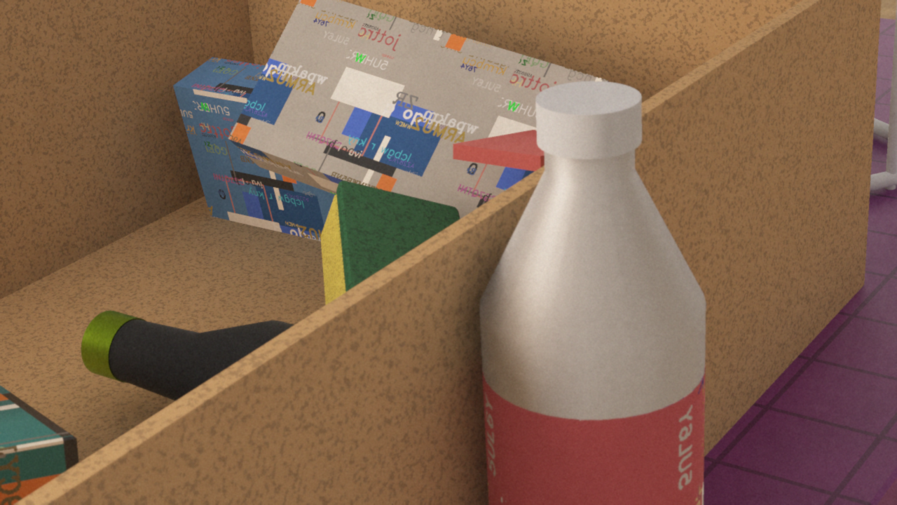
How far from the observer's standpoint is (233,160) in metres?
0.898

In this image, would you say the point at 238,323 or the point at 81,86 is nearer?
the point at 238,323

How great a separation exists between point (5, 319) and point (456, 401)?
0.410m

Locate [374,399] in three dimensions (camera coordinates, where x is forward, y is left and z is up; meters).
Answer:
(0.447, 0.021, -0.042)

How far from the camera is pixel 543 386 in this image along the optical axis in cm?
45.3

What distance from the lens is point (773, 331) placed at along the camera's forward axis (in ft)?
2.338

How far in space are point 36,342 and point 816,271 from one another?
386 millimetres

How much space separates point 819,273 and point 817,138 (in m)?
0.073

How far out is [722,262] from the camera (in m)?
0.647

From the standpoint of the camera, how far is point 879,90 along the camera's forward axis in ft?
3.591

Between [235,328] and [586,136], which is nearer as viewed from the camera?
[586,136]

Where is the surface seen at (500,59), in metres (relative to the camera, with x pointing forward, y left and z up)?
(0.757, -0.025, 0.093)

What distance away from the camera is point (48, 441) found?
48.4cm

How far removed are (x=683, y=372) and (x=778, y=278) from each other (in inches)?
10.31

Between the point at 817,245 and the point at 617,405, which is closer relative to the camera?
the point at 617,405

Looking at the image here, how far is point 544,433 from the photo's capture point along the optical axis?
459 mm

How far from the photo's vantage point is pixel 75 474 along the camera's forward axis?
357 millimetres

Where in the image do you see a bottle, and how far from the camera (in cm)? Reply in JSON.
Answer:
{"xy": [593, 325], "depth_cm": 44.4}
